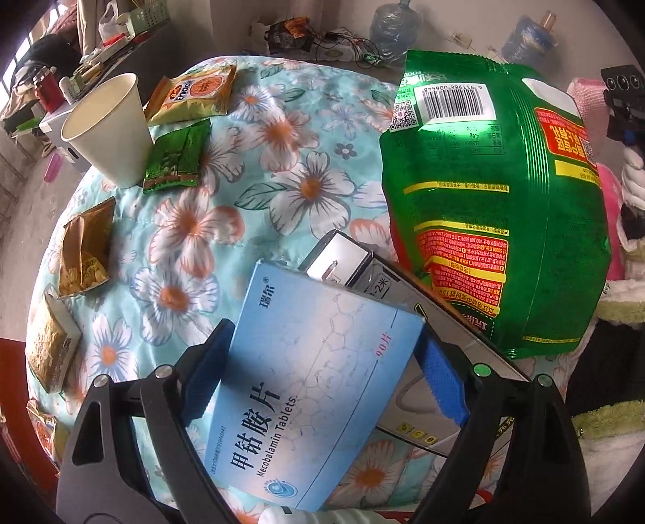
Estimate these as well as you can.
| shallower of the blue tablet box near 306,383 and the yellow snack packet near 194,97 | blue tablet box |
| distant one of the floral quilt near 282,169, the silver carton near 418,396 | floral quilt |
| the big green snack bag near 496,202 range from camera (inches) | 4 |
